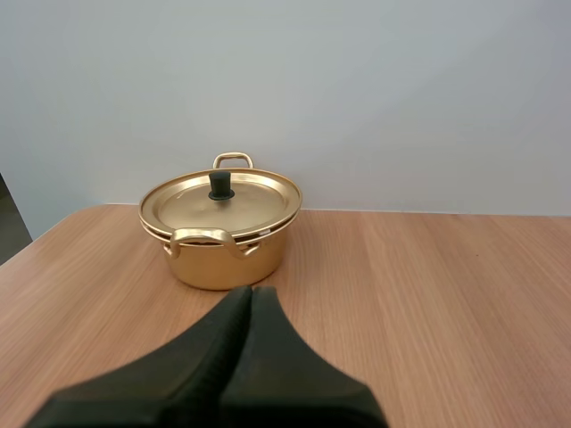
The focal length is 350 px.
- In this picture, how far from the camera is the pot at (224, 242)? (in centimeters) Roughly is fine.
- 29 centimetres
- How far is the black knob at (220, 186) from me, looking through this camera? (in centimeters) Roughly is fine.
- 36 centimetres
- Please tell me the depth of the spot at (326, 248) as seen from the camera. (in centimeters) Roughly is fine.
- 42 centimetres
